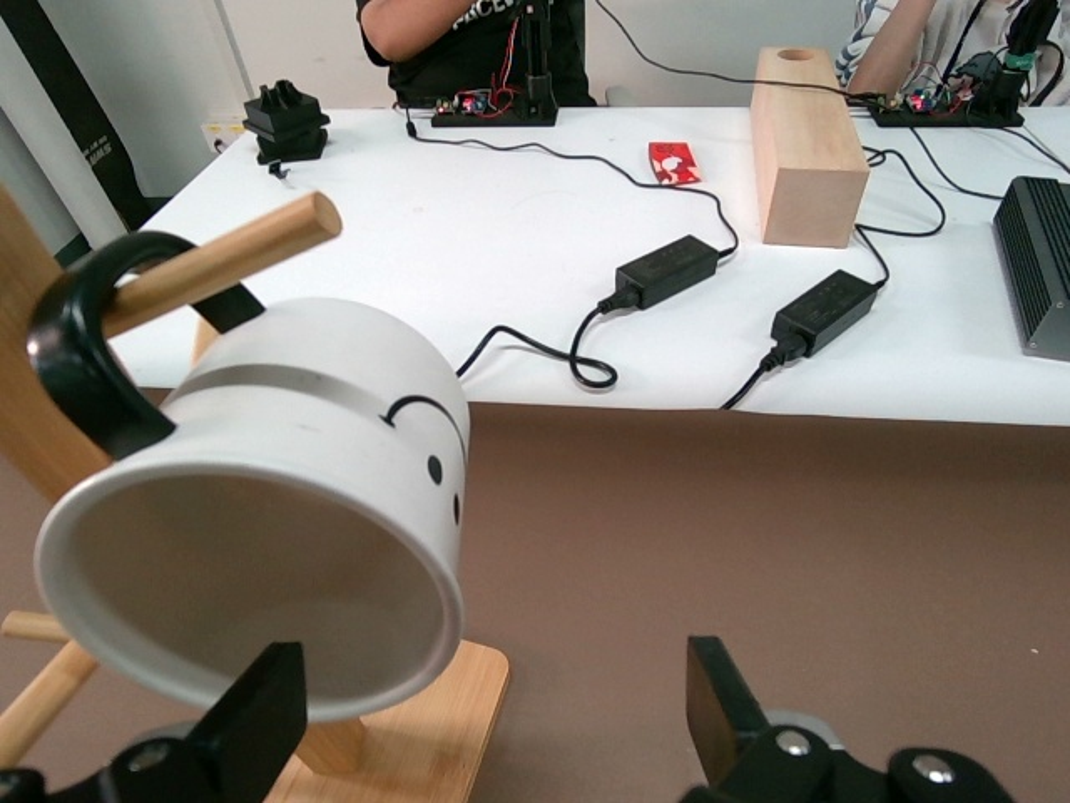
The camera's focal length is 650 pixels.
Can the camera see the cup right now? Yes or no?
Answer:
yes
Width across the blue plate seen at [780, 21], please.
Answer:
blue plate not visible
